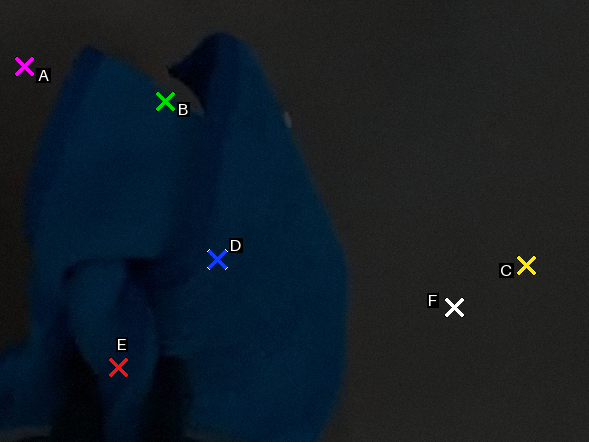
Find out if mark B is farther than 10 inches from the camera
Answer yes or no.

No.

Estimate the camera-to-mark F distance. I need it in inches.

10.1

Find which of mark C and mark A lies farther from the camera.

mark C

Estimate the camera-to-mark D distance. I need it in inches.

5.7

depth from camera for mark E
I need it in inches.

5.4

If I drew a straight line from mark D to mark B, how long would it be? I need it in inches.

1.3

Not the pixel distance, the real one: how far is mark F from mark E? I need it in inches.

5.7

